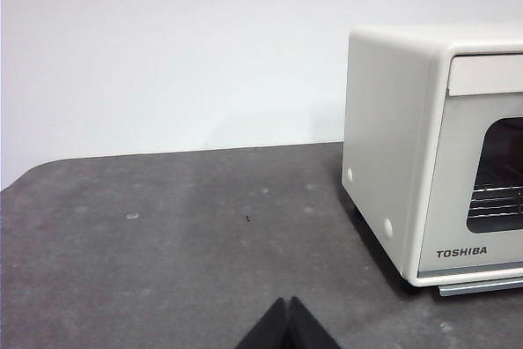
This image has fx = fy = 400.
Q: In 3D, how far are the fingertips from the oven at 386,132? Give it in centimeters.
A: 24.4 cm
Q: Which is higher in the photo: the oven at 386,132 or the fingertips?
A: the oven at 386,132
